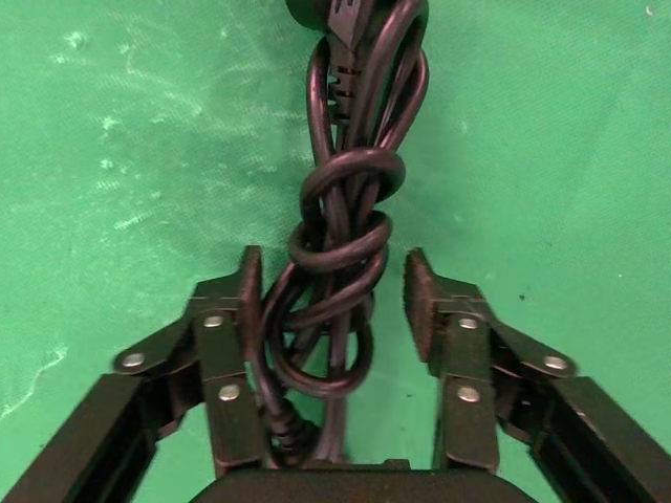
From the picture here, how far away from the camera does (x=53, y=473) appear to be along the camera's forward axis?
76 millimetres

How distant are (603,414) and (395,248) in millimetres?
102

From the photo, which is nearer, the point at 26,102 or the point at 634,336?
the point at 26,102

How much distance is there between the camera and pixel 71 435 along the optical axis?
0.274ft

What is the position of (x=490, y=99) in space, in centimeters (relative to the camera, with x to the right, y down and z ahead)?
(5.8, -5.8, 17.6)

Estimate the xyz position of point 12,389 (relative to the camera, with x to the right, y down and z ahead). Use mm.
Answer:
(-135, 58, 180)

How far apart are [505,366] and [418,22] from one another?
99mm

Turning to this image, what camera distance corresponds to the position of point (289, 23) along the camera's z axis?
160mm

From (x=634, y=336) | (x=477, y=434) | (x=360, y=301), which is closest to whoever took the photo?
(x=477, y=434)

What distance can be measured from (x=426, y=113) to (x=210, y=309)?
109 mm

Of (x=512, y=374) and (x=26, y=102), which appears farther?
(x=26, y=102)

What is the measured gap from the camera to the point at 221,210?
17.3 centimetres

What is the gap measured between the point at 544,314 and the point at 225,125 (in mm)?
154

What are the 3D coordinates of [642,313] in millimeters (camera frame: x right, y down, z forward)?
(134, 27, 207)

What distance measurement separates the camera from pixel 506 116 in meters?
0.178

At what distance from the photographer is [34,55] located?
15.3 cm

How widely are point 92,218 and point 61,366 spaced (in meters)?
0.065

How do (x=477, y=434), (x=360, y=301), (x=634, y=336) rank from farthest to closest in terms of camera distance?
(x=634, y=336)
(x=360, y=301)
(x=477, y=434)

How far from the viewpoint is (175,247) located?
6.88 inches

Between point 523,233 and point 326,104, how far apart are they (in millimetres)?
101

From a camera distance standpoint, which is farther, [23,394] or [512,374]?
[23,394]

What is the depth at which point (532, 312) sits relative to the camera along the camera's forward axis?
7.90 inches

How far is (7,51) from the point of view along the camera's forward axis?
152 millimetres
